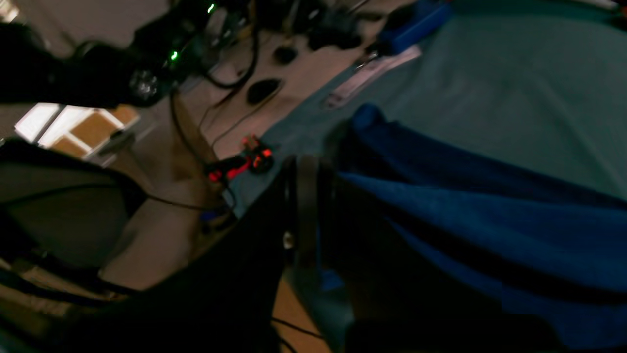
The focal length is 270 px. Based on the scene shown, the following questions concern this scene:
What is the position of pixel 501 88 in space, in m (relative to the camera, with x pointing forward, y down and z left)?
(0.363, -0.120, -0.255)

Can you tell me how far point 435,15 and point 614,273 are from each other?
0.492 meters

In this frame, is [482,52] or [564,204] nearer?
[564,204]

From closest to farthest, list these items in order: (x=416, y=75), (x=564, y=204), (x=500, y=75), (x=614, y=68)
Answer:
(x=564, y=204) < (x=614, y=68) < (x=500, y=75) < (x=416, y=75)

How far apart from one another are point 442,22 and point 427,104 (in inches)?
8.94

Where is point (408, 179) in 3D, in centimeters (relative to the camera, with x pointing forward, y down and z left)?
(32.2, 0.3, -11.3)

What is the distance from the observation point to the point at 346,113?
1.666ft

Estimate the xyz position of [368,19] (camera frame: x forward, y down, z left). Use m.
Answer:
(0.730, -0.429, -0.147)

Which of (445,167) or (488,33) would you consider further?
(488,33)

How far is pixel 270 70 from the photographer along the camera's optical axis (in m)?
0.810

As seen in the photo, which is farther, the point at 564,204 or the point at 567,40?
the point at 567,40

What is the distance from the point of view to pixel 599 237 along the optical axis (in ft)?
0.704

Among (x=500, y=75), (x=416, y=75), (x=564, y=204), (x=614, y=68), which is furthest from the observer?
(x=416, y=75)

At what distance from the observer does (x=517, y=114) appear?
32.6cm

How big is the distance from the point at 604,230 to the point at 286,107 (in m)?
0.564

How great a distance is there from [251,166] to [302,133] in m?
0.122

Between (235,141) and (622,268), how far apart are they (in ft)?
2.089

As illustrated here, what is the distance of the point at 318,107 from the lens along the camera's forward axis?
0.566 meters

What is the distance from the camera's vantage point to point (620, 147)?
9.85 inches

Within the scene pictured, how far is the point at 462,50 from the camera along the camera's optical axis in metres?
0.450

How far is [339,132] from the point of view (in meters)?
0.482

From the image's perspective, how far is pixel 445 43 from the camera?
0.485 m

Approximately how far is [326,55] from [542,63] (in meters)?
0.488
